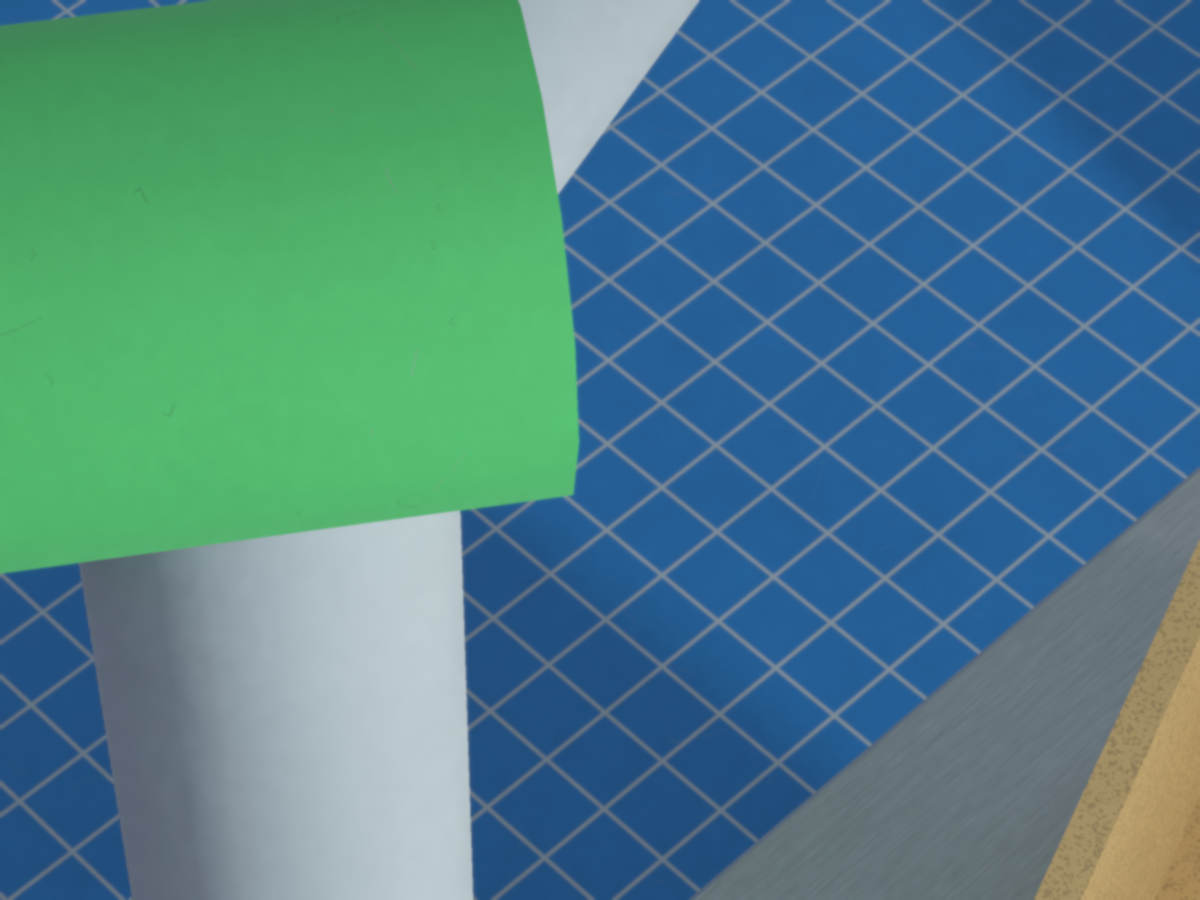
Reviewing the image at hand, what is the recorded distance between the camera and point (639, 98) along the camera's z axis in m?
2.257

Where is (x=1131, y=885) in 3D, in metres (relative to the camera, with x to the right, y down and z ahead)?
(0.145, 0.119, 1.043)

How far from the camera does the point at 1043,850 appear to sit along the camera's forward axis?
1142 millimetres

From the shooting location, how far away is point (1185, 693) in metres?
0.999

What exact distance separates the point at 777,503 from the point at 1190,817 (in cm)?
93.1

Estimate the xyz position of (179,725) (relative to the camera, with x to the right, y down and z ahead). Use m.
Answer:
(-0.076, 0.050, 0.691)

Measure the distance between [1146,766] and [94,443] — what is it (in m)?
0.434

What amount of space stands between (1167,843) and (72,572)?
3.393ft

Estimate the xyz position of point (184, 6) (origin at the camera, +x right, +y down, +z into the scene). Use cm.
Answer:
(-6.8, -7.3, 63.0)

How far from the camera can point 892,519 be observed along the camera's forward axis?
2064 mm

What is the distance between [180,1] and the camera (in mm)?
2303

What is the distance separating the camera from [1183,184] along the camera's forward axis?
221.9cm

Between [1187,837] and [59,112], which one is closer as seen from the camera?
[59,112]

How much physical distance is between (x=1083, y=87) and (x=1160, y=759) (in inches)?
51.61

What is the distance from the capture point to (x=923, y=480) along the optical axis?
2.081 m

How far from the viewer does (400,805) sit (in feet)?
2.361

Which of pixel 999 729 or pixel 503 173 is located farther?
pixel 999 729

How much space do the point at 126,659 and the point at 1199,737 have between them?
1.548ft

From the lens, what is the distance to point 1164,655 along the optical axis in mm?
978

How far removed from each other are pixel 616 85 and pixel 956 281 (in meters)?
1.434

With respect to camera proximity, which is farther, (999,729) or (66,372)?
(999,729)
